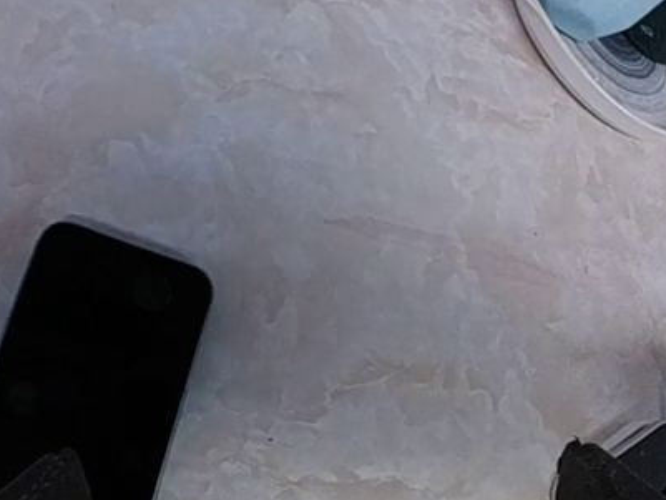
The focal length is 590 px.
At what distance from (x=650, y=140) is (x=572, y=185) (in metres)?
0.078

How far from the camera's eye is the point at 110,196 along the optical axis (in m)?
0.225

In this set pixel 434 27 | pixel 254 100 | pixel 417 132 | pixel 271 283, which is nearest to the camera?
pixel 271 283

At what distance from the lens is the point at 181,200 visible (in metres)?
0.235

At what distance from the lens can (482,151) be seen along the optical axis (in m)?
0.294

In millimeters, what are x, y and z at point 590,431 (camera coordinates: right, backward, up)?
(129, -269, -93)

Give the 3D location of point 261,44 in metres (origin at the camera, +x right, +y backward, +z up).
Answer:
(-0.034, -0.269, 0.099)

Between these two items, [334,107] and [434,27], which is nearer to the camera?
[334,107]

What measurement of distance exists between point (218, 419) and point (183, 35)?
17.2 centimetres

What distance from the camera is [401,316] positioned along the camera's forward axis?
0.252 metres

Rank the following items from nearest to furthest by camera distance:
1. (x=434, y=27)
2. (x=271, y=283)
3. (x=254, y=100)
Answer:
1. (x=271, y=283)
2. (x=254, y=100)
3. (x=434, y=27)

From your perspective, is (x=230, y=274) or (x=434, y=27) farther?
(x=434, y=27)

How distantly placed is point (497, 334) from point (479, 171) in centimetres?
8.2

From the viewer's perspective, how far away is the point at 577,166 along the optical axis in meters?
0.314

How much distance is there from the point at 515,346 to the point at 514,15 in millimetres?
204

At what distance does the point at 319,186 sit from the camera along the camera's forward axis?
25.7cm

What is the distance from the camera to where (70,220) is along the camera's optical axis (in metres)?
0.217

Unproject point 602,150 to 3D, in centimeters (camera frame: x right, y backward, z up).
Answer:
(16.3, -32.7, 5.8)

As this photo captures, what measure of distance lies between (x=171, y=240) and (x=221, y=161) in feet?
0.135

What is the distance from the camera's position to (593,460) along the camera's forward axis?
0.283ft

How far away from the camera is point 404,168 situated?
10.82 inches

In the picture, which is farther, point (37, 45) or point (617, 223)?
point (617, 223)

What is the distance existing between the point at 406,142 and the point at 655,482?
22.4cm
